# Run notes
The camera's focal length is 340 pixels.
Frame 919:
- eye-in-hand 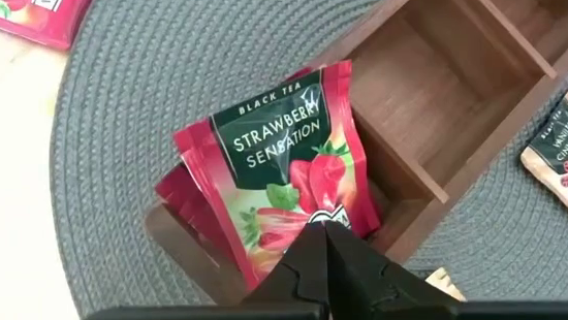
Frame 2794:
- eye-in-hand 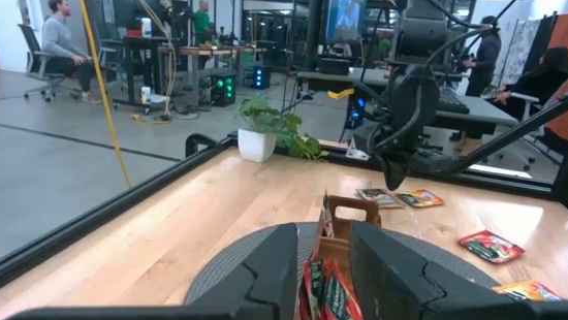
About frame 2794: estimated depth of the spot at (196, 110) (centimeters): 466
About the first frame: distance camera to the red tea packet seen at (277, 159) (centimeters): 11
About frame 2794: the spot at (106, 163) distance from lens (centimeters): 278
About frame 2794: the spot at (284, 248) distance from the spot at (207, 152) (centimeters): 67
